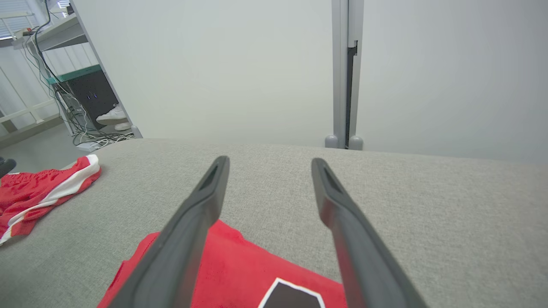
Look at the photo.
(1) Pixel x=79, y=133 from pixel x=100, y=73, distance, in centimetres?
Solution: about 53.3 centimetres
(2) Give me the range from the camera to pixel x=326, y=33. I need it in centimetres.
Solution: about 51.2 centimetres
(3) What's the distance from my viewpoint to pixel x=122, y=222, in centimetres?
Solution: about 27.1 centimetres
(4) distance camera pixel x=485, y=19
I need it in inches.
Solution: about 15.2 inches
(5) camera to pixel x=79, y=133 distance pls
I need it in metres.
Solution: about 1.697 metres
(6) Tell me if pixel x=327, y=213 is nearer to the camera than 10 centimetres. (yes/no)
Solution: yes
